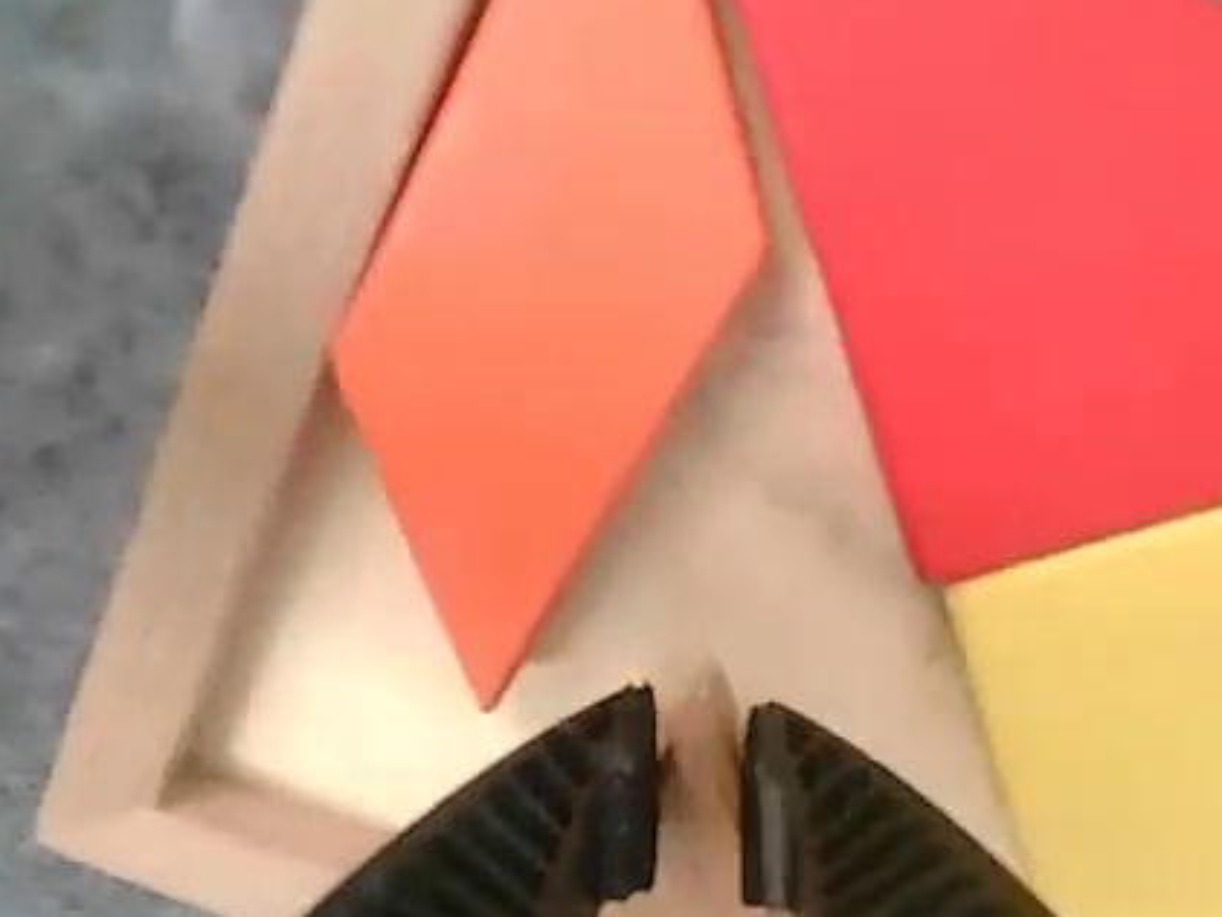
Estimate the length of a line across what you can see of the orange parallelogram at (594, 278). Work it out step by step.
Actual size ≈ 2.6 cm
Opposite edges: (402, 192), (717, 333)
Size in pixels = √((717 − 402)² + (333 − 192)²) = 345 px
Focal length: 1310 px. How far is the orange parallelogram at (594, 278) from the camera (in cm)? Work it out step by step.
Depth = focal length × actual size / size in pixels = 1310 × 2.6 / 345 = 9.9 cm
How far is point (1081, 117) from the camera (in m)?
0.09
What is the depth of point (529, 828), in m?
0.10
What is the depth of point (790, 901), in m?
0.11
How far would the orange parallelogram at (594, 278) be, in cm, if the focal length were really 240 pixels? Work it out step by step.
Depth = focal length × actual size / size in pixels = 240 × 2.6 / 345 = 1.8 cm
